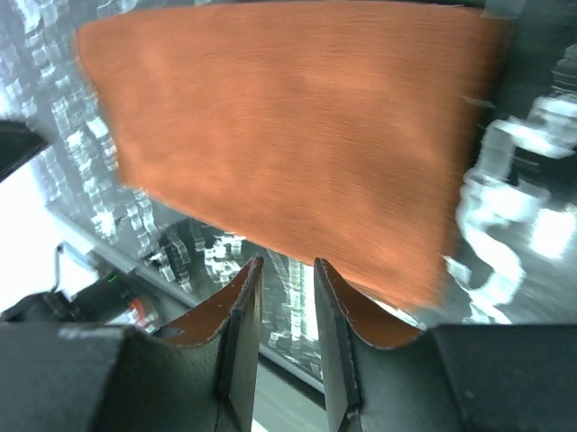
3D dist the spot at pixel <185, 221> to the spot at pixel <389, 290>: 0.217 m.
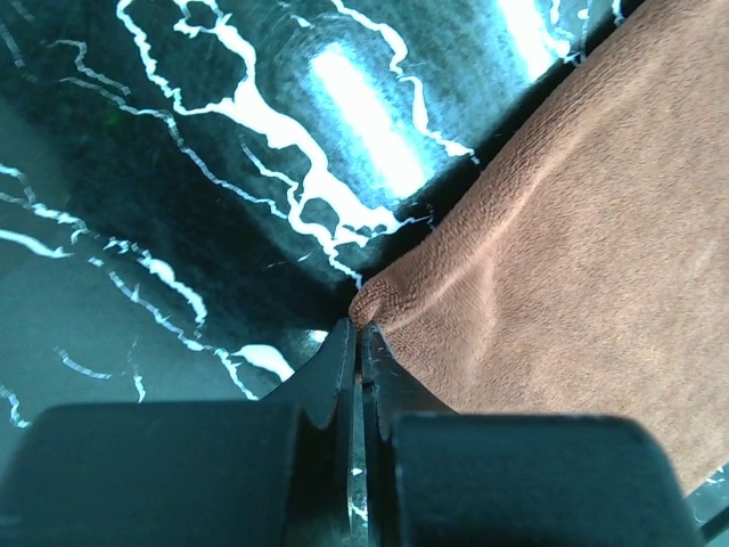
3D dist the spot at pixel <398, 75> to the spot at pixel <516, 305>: 0.093 m.
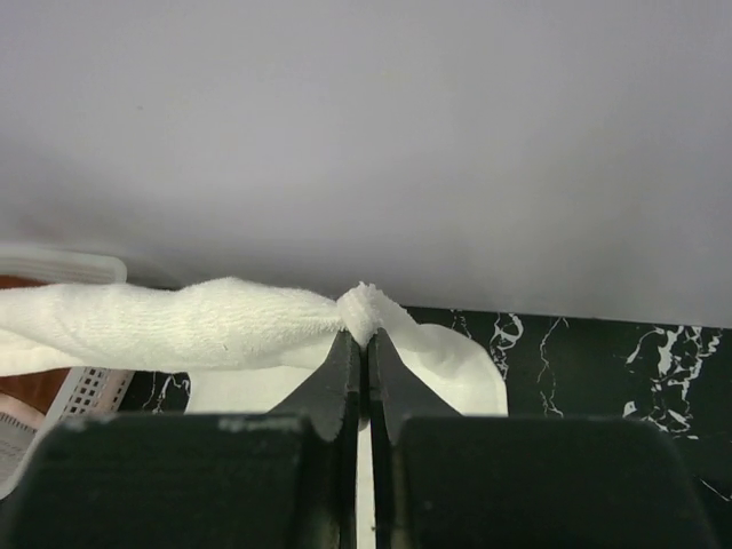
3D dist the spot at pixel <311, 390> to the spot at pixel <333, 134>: 0.201 m.
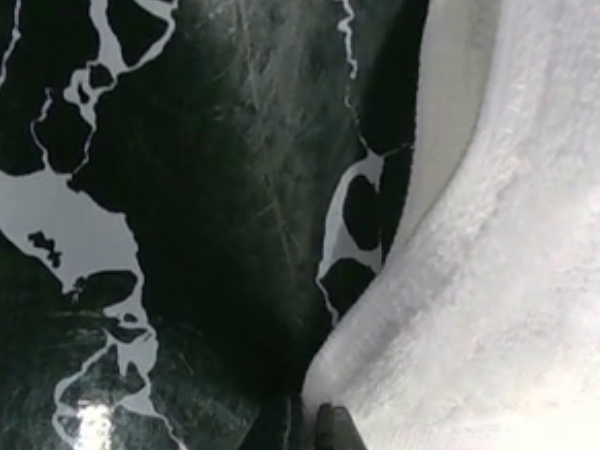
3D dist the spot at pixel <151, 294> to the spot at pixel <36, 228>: 0.021 m.
